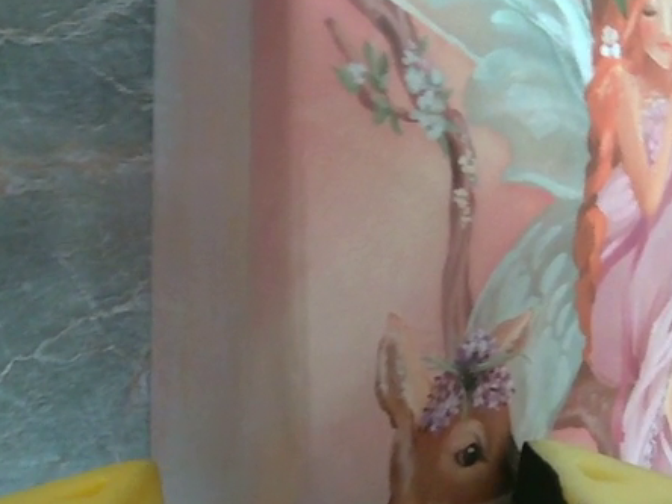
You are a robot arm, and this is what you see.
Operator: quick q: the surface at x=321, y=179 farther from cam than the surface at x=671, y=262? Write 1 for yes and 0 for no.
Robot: 0
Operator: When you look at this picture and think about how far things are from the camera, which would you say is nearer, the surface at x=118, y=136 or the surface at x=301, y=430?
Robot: The surface at x=301, y=430
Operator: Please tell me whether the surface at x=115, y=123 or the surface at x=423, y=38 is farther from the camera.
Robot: The surface at x=115, y=123
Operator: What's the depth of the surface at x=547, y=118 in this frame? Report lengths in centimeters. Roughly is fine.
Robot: About 9 centimetres
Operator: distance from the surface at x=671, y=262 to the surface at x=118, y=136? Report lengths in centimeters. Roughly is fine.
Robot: About 13 centimetres
